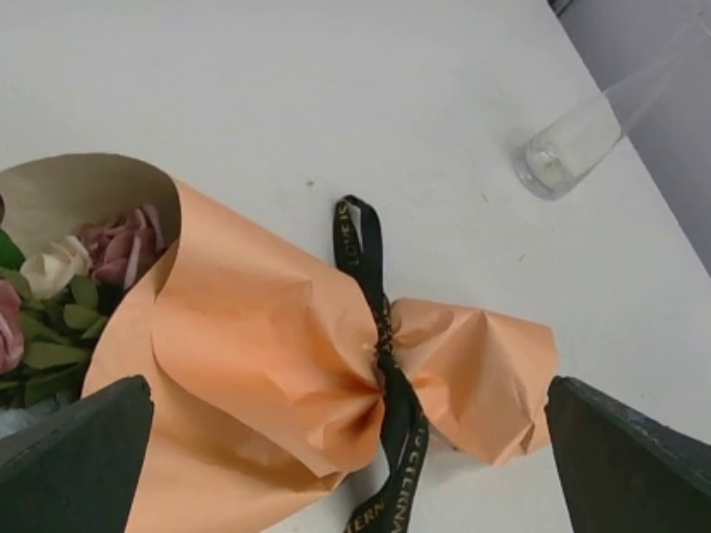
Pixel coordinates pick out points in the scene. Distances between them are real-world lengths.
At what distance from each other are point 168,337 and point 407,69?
43.3cm

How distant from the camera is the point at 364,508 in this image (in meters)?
0.432

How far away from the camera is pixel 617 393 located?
0.615m

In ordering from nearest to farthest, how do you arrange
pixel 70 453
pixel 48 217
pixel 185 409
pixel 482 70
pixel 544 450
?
pixel 70 453 → pixel 185 409 → pixel 48 217 → pixel 544 450 → pixel 482 70

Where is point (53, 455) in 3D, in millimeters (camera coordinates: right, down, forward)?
(-46, 29, 100)

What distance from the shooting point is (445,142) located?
2.186ft

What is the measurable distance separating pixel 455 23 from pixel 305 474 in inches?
22.63

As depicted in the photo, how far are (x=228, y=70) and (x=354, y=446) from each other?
13.45 inches

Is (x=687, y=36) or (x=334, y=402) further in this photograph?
(x=687, y=36)

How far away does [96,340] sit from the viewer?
345mm

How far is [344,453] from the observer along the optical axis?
15.75 inches

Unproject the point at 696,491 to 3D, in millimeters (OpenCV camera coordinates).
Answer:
(44, 29, 83)

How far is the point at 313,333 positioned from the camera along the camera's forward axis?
41.1 cm

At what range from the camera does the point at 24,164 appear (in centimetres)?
39.1

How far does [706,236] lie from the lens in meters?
0.829

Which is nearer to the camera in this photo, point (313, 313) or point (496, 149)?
point (313, 313)

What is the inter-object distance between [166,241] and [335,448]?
0.526ft

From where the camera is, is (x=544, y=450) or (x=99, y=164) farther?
(x=544, y=450)

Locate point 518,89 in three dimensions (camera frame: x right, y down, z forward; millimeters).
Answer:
(184, -198, 770)

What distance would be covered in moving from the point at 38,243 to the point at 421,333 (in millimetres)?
251

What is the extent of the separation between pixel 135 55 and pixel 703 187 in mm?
667

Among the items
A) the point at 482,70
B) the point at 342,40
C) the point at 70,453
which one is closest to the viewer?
the point at 70,453

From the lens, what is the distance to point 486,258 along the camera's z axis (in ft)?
2.018
